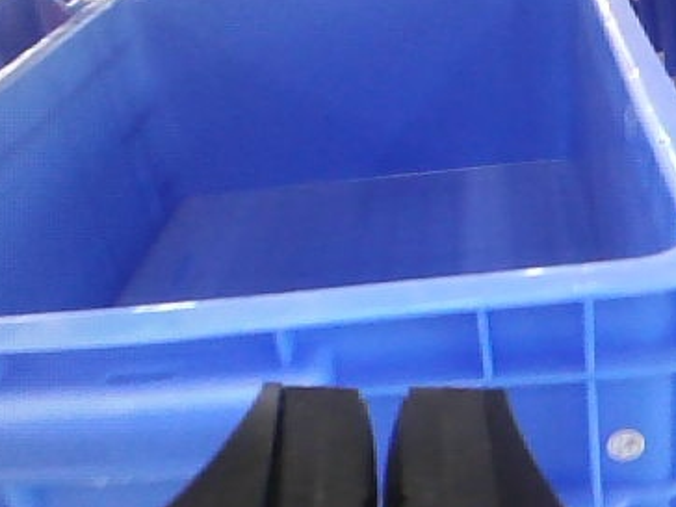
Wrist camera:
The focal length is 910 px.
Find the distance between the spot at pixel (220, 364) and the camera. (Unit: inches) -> 9.8 in
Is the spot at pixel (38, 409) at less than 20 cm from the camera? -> Nope
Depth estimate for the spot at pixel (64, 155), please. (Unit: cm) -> 52.6 cm
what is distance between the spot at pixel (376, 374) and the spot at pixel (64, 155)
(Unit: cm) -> 33.8 cm
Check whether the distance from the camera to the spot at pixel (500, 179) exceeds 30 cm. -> Yep
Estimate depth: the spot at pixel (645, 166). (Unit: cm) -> 31.8 cm
